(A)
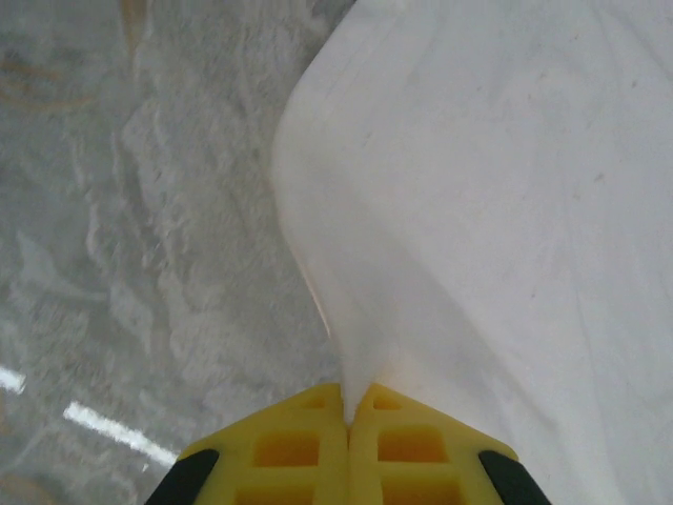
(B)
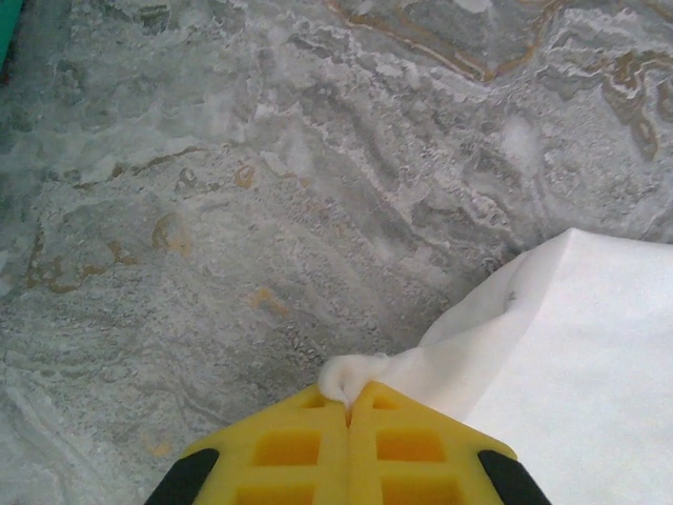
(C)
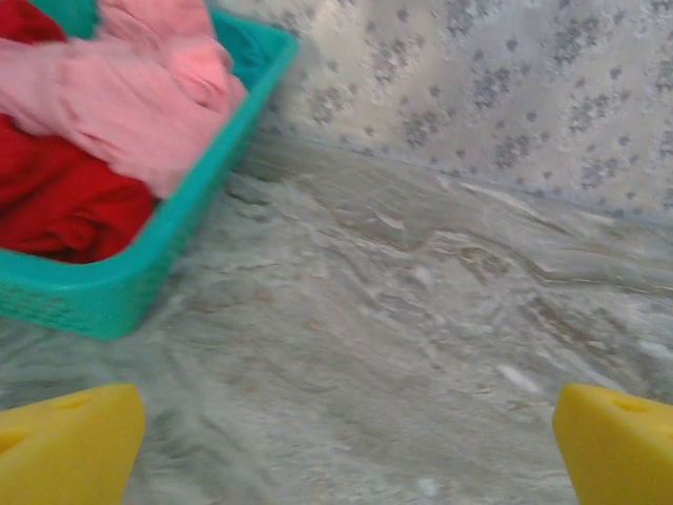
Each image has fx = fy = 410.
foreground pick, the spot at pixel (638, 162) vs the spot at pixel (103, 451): spot at pixel (103, 451)
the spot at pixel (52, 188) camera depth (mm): 255
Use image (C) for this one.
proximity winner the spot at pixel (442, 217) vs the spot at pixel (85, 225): spot at pixel (85, 225)
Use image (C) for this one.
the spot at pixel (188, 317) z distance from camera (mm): 283
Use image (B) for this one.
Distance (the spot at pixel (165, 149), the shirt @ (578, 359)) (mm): 175
